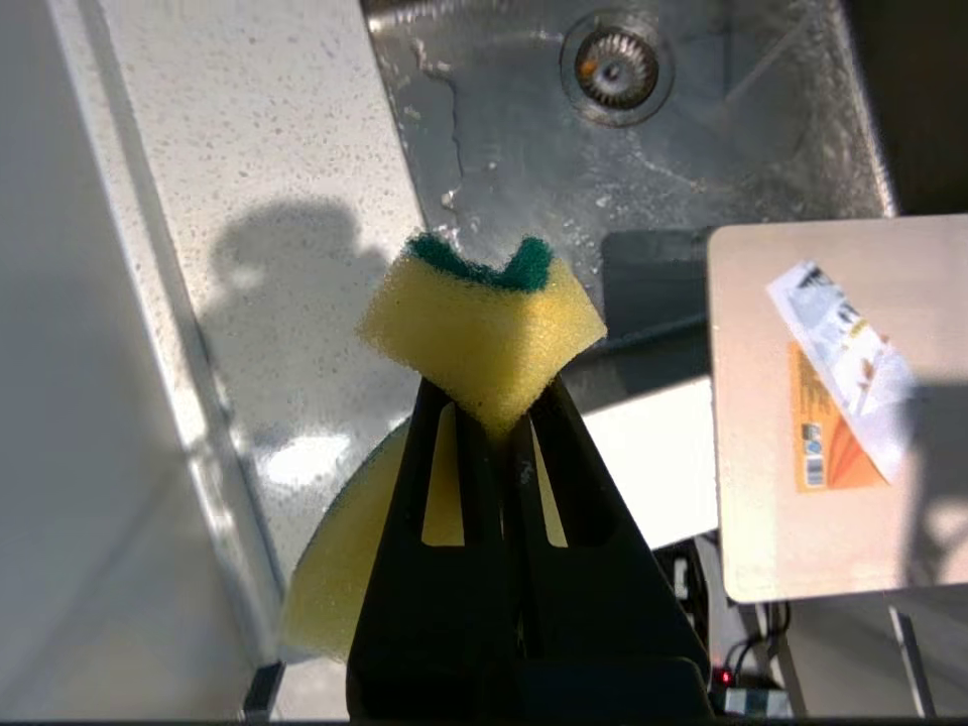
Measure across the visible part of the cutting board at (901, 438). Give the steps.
True size ≈ 24.6 cm
Edges: (891, 220), (909, 586)
Size in pixels = √((909 − 891)² + (586 − 220)²) = 366 px
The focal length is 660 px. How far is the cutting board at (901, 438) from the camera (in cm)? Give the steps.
Depth = focal length × true size ÷ size in pixels = 660 × 24.6 ÷ 366 = 44.4 cm
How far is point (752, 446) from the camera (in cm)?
42.4
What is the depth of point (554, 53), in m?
0.640
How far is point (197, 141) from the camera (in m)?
0.393
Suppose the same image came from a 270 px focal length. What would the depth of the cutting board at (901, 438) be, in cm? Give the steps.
Depth = focal length × true size ÷ size in pixels = 270 × 24.6 ÷ 366 = 18.1 cm
